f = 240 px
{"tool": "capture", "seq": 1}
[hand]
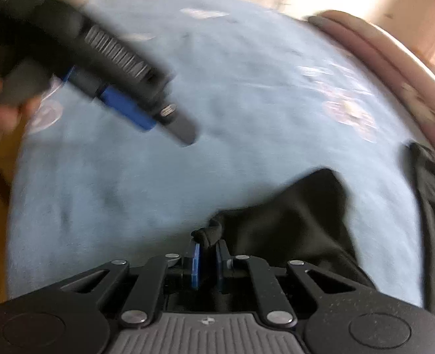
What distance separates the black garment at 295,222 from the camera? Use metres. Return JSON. {"result_m": 0.204}
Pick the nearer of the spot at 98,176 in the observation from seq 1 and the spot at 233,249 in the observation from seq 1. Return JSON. {"result": "spot at 233,249 in the observation from seq 1"}
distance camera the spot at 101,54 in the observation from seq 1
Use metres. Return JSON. {"result_m": 0.115}
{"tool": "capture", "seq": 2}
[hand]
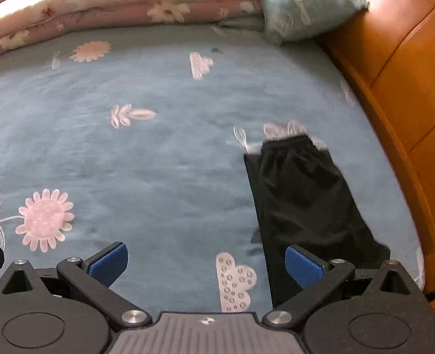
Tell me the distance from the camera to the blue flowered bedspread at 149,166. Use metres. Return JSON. {"result_m": 0.489}
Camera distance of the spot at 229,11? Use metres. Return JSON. {"result_m": 0.815}
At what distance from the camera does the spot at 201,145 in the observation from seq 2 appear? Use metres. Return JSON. {"result_m": 0.530}
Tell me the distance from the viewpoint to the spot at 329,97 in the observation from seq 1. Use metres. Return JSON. {"result_m": 0.472}
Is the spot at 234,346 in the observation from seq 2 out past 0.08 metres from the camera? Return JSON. {"result": false}
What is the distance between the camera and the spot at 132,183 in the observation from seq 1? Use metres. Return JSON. {"result_m": 0.231}
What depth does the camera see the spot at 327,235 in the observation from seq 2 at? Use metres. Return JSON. {"result_m": 0.418}
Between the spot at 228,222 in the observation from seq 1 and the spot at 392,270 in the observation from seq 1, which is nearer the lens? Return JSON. {"result": "spot at 228,222 in the observation from seq 1"}
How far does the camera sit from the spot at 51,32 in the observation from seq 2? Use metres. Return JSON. {"result_m": 0.712}
